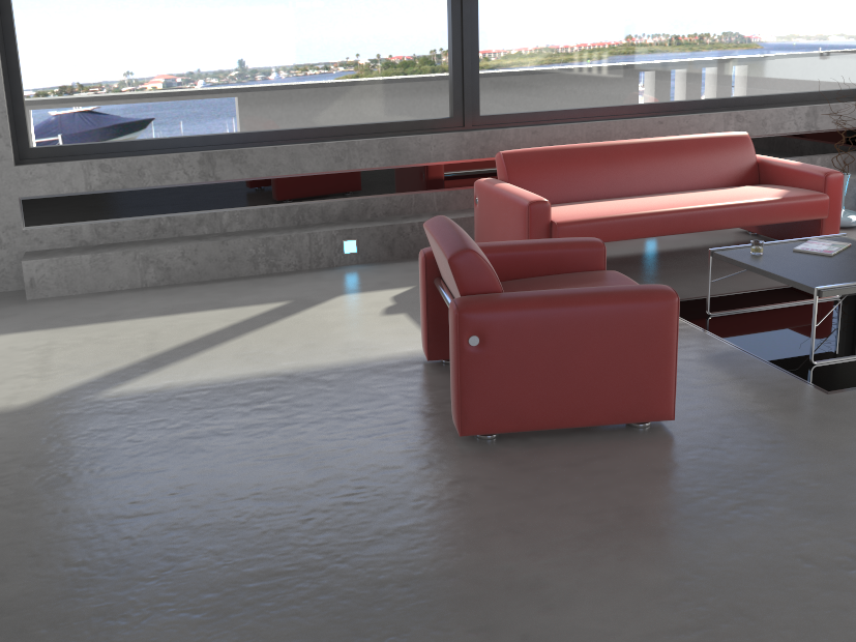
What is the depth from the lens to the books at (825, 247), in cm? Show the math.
Opposite edges: (793, 249), (850, 243)
True size parallel to the image plane ≈ 35.3 cm
Size in the image = √((850 - 793)² + (249 - 243)²) = 57 px
Focal length ≈ 920 px
Depth = focal length × true size / size in the image = 920 × 35.3 / 57 = 569.8 cm
